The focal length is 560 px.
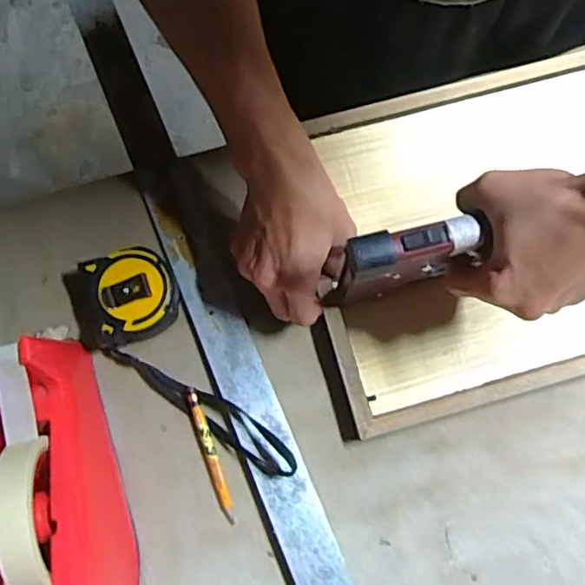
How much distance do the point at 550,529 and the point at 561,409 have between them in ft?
0.297

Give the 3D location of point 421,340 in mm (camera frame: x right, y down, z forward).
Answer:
(100, 38, 437)

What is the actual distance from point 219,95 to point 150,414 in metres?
0.239

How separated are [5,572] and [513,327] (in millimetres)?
376

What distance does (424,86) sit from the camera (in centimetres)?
47.1

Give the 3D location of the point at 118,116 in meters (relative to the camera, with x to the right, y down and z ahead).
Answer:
(-0.149, -0.150, 0.480)

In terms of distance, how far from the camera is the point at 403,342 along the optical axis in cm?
43.8

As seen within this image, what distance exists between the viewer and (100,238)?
464mm

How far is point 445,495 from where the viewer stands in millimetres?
426

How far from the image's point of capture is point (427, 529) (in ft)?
1.377

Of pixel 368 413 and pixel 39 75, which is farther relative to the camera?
pixel 39 75

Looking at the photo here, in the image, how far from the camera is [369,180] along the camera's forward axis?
0.468m

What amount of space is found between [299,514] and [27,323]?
253 mm

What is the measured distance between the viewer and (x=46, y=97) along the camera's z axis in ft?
4.259

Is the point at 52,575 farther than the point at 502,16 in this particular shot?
No

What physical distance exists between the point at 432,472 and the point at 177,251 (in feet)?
0.867

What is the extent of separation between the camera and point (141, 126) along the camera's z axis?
0.478 metres

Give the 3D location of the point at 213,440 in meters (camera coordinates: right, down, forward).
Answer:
(-0.060, 0.111, 0.421)

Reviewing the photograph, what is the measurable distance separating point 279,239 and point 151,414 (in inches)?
6.85

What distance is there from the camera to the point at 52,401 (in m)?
0.368

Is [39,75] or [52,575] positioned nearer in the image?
[52,575]

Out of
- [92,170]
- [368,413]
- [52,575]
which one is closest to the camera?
[52,575]

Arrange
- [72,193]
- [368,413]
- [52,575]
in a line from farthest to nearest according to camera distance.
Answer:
[72,193]
[368,413]
[52,575]
